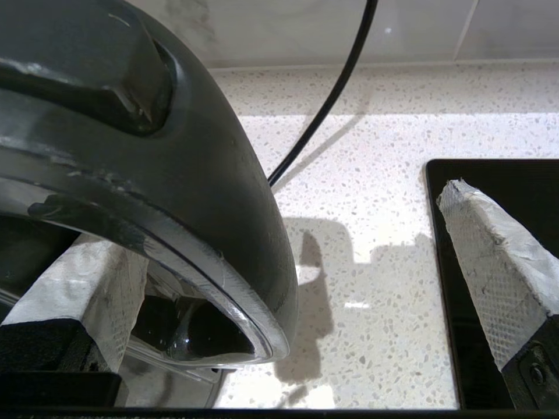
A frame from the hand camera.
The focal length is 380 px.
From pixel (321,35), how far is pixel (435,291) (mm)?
214 millimetres
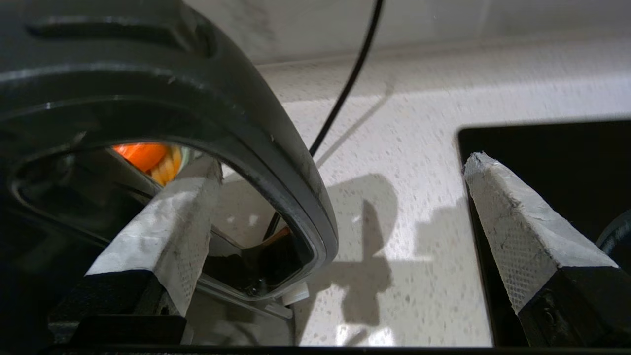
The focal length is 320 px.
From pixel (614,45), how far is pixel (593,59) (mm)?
18 millimetres
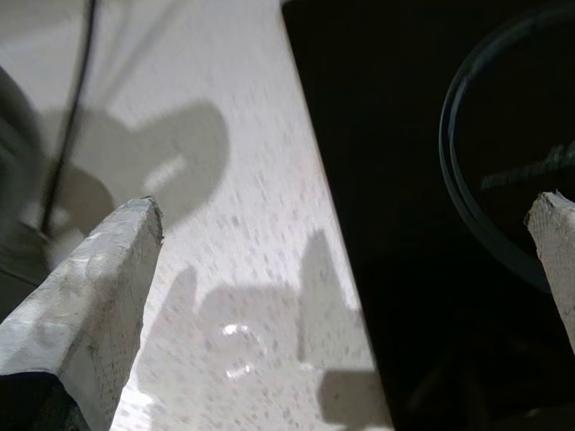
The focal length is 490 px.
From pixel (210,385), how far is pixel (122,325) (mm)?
160 millimetres
